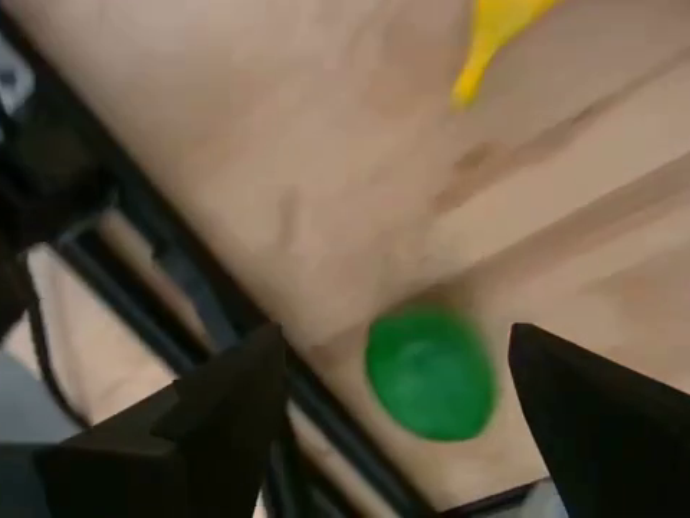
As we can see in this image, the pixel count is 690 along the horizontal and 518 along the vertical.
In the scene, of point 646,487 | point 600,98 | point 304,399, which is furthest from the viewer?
point 304,399

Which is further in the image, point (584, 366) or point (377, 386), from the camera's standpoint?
point (377, 386)

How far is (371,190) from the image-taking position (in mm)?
258

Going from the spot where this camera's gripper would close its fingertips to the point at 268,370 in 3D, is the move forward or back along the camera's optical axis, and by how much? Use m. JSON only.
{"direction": "back", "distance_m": 0.019}

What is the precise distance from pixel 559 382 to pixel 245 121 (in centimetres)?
21.3

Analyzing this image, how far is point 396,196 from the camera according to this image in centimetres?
25.8

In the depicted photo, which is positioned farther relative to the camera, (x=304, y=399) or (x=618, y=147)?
(x=304, y=399)

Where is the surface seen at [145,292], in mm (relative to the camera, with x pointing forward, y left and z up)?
(287, 123, -21)

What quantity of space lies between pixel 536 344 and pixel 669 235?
21.7 centimetres

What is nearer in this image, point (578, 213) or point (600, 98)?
point (600, 98)

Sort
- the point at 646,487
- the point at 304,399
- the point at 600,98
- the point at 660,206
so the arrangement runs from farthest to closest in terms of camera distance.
the point at 304,399 > the point at 660,206 > the point at 600,98 > the point at 646,487

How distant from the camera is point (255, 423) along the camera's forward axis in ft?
0.28

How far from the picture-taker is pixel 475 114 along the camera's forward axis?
9.21 inches

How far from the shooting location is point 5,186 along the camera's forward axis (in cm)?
19.2

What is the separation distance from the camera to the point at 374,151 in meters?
0.25

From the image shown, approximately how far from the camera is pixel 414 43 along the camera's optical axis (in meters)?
0.22

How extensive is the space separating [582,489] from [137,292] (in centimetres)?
26.8

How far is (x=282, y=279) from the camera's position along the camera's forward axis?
0.952 ft

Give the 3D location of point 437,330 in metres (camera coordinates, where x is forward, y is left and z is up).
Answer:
(0.243, -0.049, -0.037)

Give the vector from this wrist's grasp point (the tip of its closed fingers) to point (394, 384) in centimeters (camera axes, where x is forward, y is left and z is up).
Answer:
(13.2, -1.4, -4.5)

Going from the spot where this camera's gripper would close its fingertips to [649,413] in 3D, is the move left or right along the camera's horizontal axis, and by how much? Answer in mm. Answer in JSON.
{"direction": "right", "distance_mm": 30}

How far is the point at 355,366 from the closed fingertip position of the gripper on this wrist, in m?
0.21

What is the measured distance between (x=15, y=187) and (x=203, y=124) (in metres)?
0.09

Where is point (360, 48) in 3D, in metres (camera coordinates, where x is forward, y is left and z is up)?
(0.226, -0.007, 0.102)

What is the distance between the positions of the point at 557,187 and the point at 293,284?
161 mm

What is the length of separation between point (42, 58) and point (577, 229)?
29.7 centimetres

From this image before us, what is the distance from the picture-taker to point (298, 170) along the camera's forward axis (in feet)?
0.84
